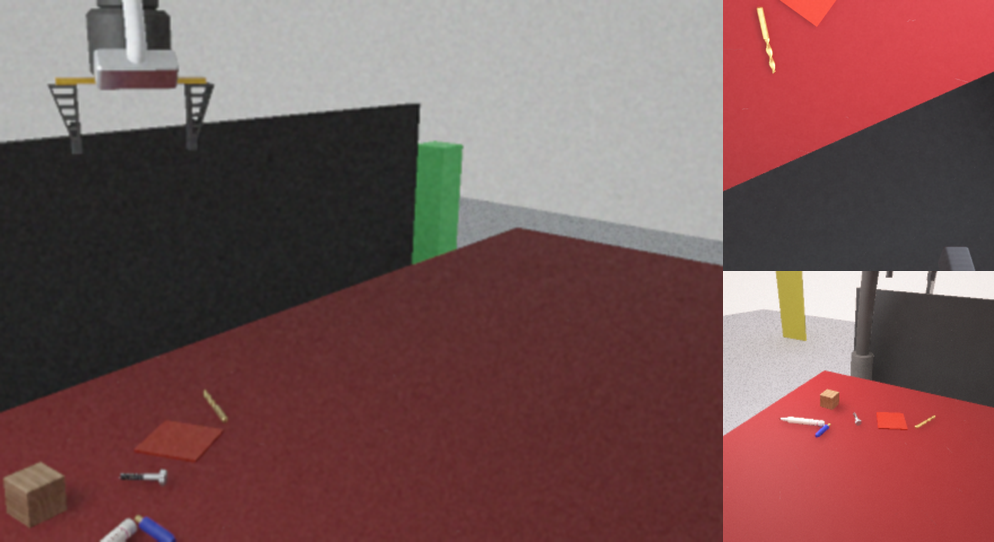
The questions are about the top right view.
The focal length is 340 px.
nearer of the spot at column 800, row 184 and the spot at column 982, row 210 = The spot at column 982, row 210
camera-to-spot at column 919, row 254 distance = 0.609 meters
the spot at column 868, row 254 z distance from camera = 0.659 meters
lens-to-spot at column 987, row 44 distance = 0.392 meters
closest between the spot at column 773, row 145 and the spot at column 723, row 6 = The spot at column 723, row 6
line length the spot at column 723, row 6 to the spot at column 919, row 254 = 0.499 meters
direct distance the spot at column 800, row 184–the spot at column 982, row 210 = 0.495 meters
